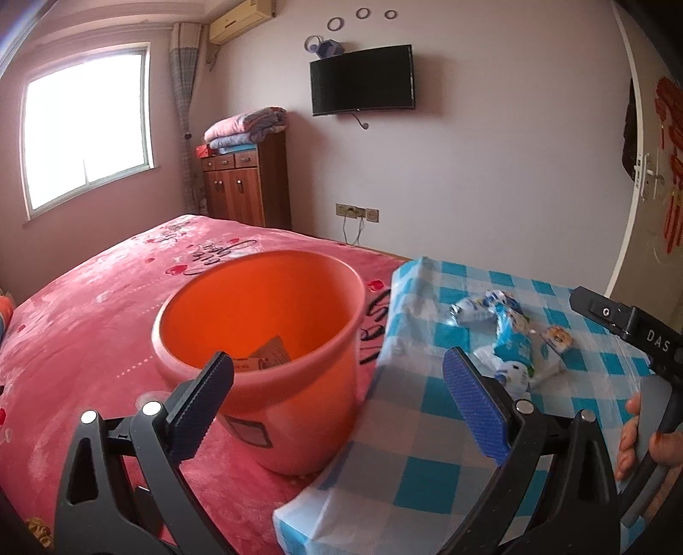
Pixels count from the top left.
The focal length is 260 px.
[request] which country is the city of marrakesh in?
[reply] marrakesh is in morocco.
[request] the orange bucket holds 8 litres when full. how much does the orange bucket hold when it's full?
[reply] 8 litres
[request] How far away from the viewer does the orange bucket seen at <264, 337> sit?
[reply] The depth is 0.36m.
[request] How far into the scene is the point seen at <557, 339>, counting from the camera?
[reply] Roughly 0.29m.
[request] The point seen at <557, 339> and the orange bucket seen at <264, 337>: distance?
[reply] Looks like 0.45m.
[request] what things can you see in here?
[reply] bucket, bed, checked cloth, packets, cabinet, folded bedding, wall-mounted screen, window, curtain, air conditioner, door, gripper, hand
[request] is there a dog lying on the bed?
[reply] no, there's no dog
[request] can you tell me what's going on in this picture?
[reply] a gripper is held out in a bedroom, with a big bucket on a pinkish-red bedspread next to a checked cloth that has some packets on it.
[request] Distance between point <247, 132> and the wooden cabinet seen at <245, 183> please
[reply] Approximately 0.45m.
